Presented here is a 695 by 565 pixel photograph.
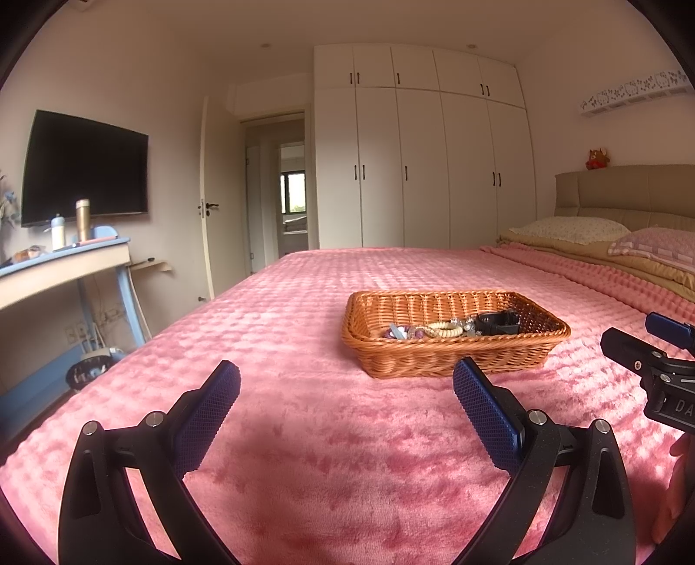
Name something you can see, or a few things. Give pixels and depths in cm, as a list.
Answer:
- pink bed cover (303,304): 56.3 cm

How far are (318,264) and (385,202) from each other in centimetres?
130.6

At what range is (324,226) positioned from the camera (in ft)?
7.126

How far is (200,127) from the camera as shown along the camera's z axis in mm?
1799

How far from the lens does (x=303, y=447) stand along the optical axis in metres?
0.191

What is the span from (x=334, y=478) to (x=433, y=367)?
0.552 feet

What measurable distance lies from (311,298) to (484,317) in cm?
37.2

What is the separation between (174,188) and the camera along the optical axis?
5.405 feet

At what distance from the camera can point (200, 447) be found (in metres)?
0.067

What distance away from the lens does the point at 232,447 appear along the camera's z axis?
183 mm

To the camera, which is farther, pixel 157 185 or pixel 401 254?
pixel 157 185

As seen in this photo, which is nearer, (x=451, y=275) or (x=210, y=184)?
(x=451, y=275)

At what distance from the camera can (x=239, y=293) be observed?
0.670 m

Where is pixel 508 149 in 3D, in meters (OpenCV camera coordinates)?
(1.509, -1.292, 1.919)

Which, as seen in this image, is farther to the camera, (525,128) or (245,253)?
(245,253)

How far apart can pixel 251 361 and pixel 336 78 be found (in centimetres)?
245.9

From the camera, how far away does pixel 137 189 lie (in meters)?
1.214

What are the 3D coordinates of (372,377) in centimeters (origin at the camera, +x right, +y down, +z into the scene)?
(2.9, 10.4, 29.6)
